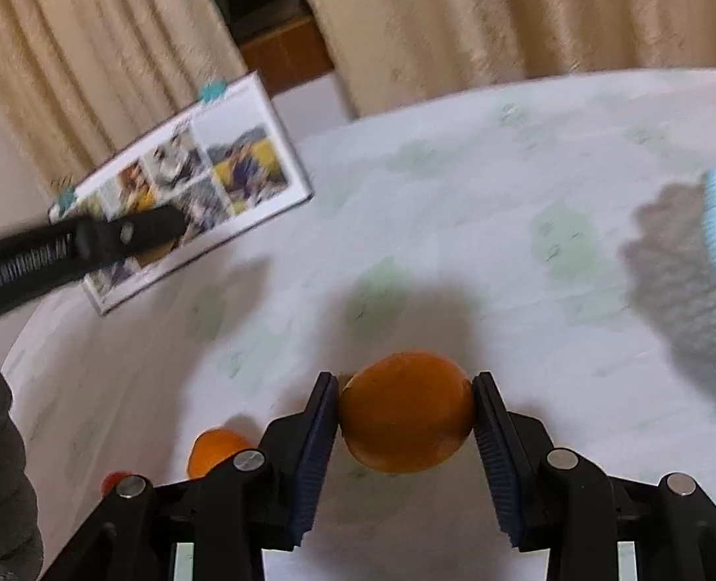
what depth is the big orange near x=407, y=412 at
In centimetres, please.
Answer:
about 10.4 cm
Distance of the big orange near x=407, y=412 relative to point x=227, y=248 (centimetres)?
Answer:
about 33.4 cm
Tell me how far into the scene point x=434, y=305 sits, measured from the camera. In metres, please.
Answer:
about 0.232 m
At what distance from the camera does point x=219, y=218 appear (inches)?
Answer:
about 15.6 in
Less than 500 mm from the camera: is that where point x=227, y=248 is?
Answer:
yes
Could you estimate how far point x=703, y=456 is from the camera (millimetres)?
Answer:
about 108 mm
